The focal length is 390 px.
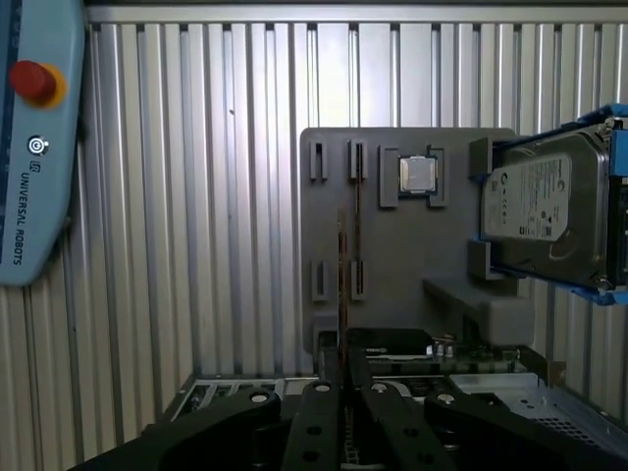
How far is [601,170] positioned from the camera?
22.7cm

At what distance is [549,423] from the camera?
12.59 inches

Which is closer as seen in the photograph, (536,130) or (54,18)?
(54,18)

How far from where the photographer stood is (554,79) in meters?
0.38

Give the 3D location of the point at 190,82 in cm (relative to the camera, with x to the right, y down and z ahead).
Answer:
(-11.6, -14.7, 36.1)

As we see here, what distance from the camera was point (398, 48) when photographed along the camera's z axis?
366 mm

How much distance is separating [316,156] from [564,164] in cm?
19.3

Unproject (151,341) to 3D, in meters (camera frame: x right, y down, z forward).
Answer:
(-0.159, 0.100, 0.376)

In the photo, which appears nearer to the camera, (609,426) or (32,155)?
(609,426)

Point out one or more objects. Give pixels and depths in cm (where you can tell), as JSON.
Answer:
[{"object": "teach pendant", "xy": [34, 147], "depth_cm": 32.2}, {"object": "small square chip", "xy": [417, 176], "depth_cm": 35.5}, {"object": "slatted table", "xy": [178, 295], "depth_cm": 37.4}, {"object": "ram", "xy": [342, 285]}, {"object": "grey holder plate", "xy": [392, 255], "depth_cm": 37.1}]

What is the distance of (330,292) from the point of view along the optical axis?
366mm

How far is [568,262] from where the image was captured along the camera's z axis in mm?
254

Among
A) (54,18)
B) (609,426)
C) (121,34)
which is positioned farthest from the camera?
(121,34)

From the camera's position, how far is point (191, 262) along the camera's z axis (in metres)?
0.37

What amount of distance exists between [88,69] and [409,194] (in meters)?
0.32

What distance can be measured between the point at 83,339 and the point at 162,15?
31.6 cm

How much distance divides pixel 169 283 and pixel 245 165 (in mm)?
135

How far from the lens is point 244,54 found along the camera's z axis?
36.1 centimetres
